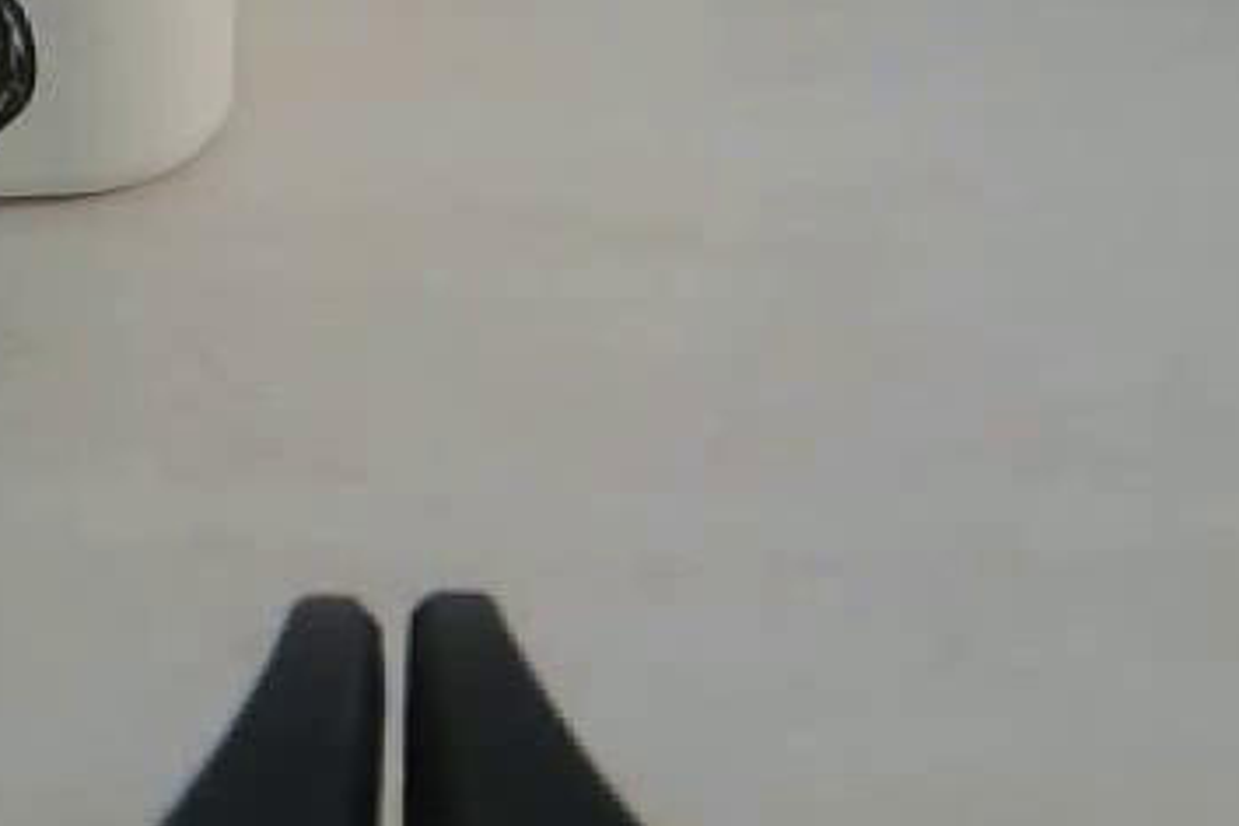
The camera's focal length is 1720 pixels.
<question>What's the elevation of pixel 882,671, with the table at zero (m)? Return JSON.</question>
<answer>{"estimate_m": 0.000}</answer>
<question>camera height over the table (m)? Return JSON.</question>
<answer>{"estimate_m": 0.266}</answer>
